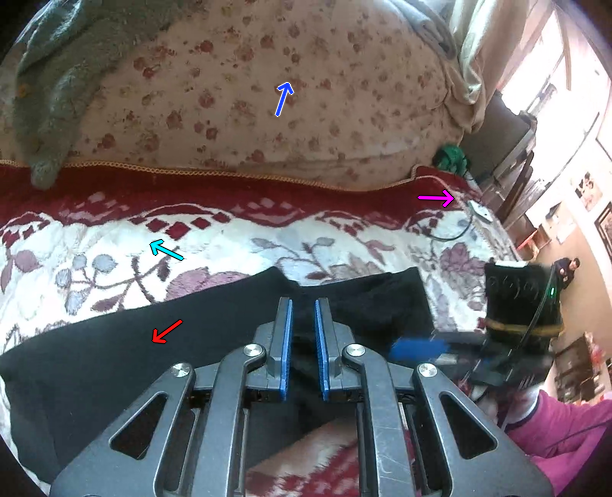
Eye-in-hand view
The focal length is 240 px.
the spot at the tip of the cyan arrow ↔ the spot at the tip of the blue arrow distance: 35.9 cm
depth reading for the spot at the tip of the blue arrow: 35.8 cm
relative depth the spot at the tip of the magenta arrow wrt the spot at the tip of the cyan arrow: 32.0 cm
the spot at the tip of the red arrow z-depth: 13.8 cm
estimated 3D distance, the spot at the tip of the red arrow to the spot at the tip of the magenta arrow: 68.6 cm
